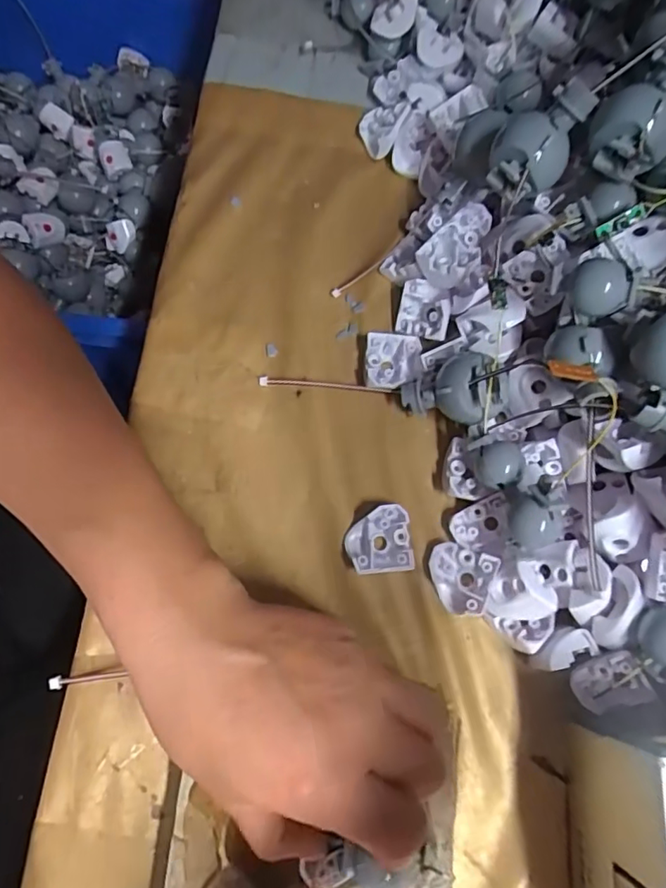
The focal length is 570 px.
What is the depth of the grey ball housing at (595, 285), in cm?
25.1
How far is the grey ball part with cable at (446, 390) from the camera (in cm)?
30.5
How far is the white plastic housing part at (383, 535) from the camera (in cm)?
28.4
